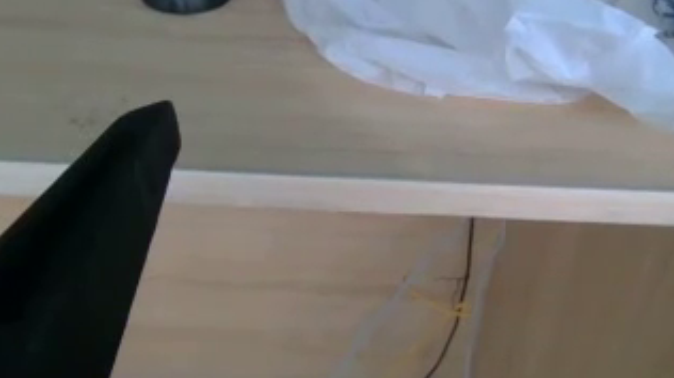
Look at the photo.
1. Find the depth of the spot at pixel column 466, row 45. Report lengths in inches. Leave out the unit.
12.3
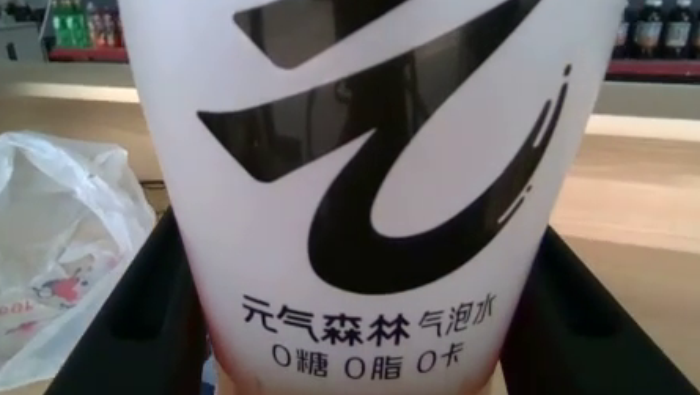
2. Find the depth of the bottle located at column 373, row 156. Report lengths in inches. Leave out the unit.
2.4
